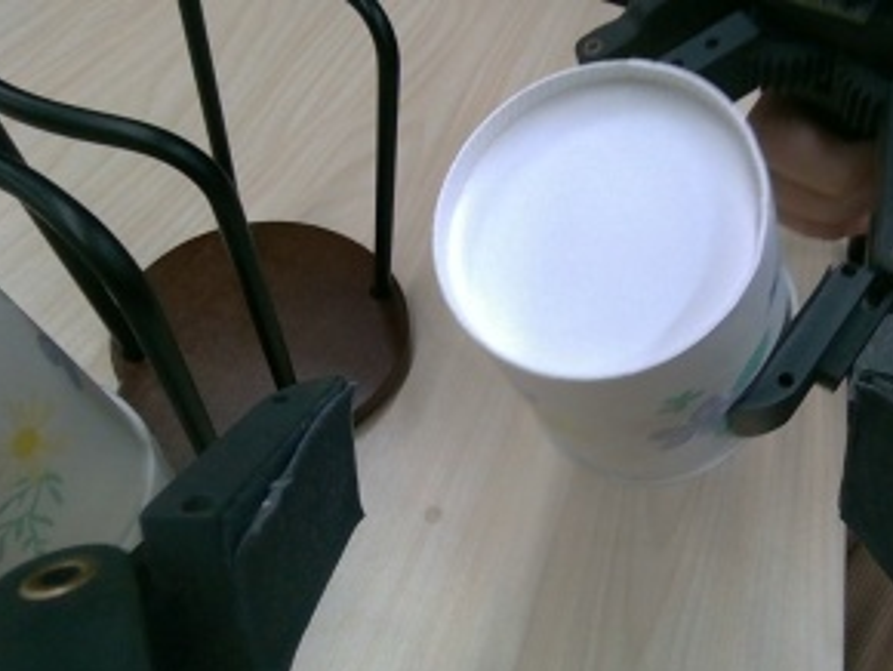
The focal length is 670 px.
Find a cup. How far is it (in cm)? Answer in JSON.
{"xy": [620, 287], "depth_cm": 10.4}
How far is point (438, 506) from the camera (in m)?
0.236
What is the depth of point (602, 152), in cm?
10.9
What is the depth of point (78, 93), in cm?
32.5
